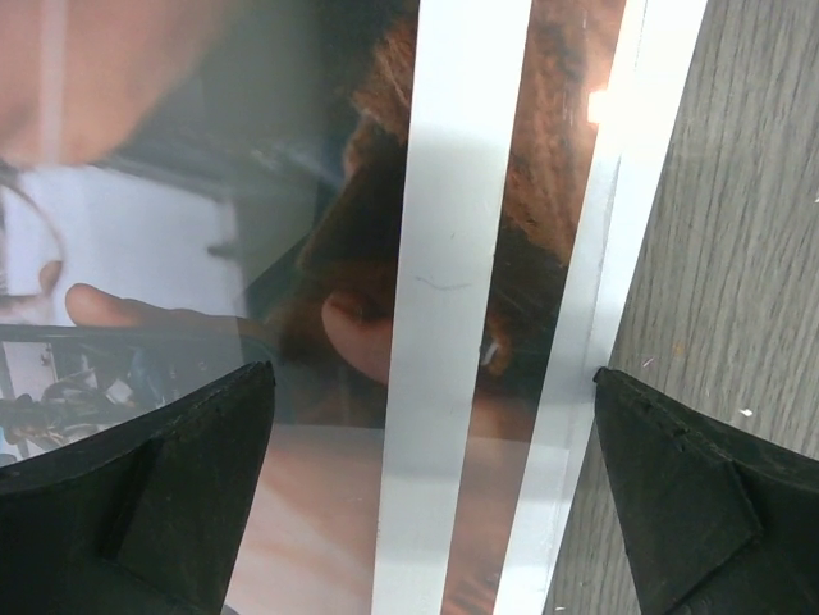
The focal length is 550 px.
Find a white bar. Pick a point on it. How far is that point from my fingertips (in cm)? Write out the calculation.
Where the fingertips would meet: pixel (433, 377), depth ≈ 14.9 cm
White bar: pixel (471, 32), depth ≈ 12.3 cm
Forward = object depth - fingertip depth = 12.3 - 14.9 = -2.6 cm
Right of the fingertips ≈ 0.9 cm
Down from the fingertips ≈ -8.0 cm
Total distance = √(forward² + right² + down²) = √((-2.6)² + 0.9² + (-8.0)²) = 8.5 cm
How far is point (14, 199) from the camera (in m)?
0.149
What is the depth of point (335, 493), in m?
0.181
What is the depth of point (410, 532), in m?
0.186
